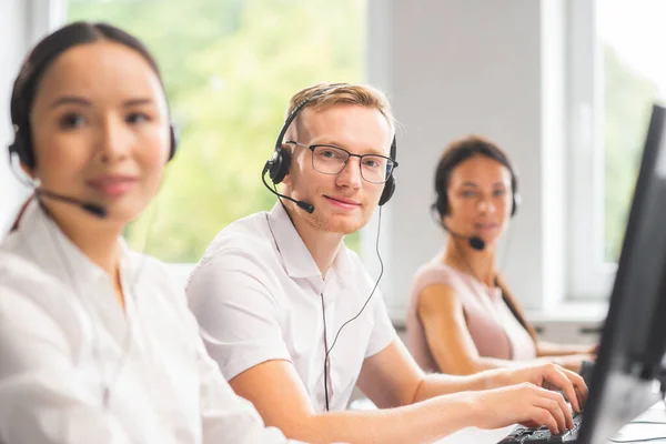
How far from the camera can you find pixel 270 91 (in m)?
3.63

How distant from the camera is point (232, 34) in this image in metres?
3.70

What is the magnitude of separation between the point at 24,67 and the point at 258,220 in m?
0.71

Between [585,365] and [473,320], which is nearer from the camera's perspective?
[585,365]

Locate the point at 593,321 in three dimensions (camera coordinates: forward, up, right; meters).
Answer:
(3.05, -0.35, 0.92)

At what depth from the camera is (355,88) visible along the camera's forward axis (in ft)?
5.19

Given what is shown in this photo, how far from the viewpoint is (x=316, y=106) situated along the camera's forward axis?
1.57m

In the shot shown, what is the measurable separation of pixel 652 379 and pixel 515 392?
0.25 m

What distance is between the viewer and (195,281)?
143 cm

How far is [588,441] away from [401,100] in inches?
98.5

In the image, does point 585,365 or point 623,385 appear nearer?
point 623,385

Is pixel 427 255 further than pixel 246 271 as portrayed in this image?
Yes

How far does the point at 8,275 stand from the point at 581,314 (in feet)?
8.54

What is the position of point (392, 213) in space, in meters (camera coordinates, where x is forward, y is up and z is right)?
(3.29, 0.03, 0.23)

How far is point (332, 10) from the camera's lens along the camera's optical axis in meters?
3.60

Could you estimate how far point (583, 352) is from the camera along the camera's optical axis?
8.11 ft

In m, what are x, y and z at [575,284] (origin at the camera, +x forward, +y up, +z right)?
(3.59, -0.26, 1.01)

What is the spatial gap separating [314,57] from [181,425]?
110 inches

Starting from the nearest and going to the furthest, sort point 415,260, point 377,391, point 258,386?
point 258,386 → point 377,391 → point 415,260

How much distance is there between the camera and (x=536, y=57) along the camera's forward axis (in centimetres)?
321

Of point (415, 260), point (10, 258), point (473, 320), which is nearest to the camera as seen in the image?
point (10, 258)

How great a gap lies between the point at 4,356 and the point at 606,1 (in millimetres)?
3222

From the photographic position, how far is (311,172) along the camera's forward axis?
155 centimetres
